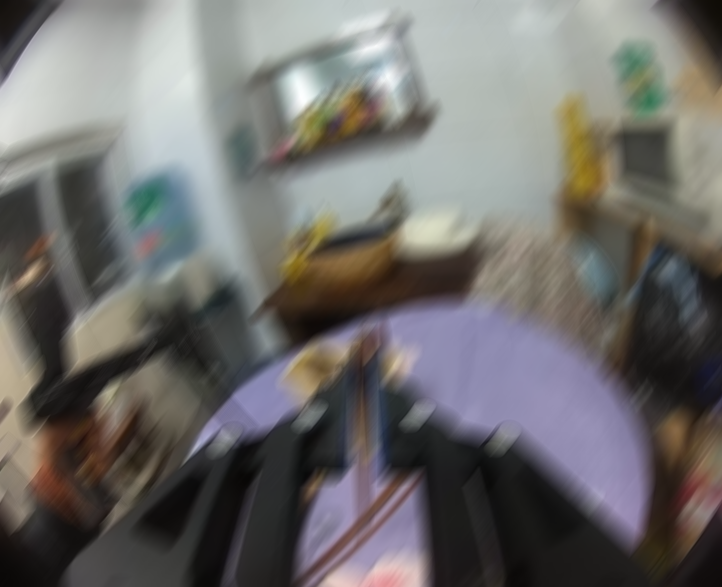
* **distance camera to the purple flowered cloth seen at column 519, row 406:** 353 mm
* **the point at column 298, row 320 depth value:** 1096 mm
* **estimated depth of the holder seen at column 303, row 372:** 369 mm
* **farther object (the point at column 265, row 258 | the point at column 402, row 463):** the point at column 265, row 258
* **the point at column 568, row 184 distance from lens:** 871 mm
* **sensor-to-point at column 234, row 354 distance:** 1099 mm
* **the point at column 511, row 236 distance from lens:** 721 mm
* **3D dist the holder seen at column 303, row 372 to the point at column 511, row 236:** 687 mm
